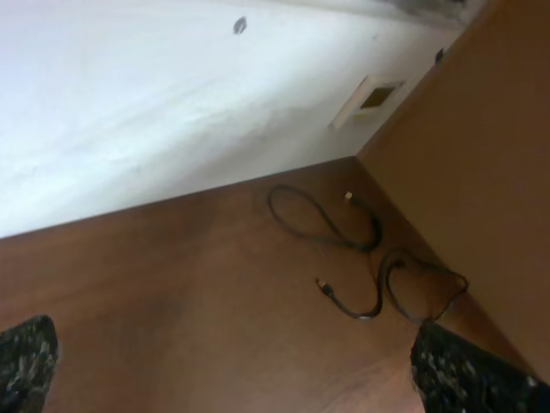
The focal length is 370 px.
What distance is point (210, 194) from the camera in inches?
27.64

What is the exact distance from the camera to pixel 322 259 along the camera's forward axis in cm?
73.7

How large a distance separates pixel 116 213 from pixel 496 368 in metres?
0.59

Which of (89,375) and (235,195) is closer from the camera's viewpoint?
(89,375)

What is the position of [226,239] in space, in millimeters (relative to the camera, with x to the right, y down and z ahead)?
(-88, 58, 657)

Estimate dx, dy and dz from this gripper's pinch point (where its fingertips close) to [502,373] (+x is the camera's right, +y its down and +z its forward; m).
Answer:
(0.051, -0.003, -0.023)

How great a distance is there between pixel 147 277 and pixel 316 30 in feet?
1.39

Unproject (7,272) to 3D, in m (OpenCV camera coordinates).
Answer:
(-0.351, 0.087, 0.455)

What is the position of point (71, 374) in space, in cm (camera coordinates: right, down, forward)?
(-24.6, 20.3, 42.6)

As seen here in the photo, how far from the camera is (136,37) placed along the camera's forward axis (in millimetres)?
354

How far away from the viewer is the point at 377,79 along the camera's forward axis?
2.345 feet

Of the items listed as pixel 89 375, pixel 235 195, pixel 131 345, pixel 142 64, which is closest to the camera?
pixel 142 64

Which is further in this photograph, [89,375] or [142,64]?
[89,375]

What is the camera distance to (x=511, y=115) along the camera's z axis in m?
0.76

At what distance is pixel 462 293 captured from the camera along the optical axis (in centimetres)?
87.5

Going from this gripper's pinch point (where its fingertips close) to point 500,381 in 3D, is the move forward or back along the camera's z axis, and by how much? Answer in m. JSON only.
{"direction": "back", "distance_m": 0.024}

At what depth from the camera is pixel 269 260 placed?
673 millimetres

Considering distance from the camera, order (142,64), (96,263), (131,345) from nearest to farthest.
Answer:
(142,64)
(131,345)
(96,263)

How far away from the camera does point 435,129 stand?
87.2 cm

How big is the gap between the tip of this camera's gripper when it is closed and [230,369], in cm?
47.4

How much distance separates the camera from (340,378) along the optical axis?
597 millimetres

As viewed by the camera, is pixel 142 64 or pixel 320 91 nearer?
pixel 142 64

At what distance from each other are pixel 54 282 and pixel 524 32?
0.90 meters

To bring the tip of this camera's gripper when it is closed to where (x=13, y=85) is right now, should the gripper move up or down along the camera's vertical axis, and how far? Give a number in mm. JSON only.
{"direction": "up", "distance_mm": 145}

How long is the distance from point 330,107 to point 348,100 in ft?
0.15

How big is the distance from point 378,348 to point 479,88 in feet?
1.82
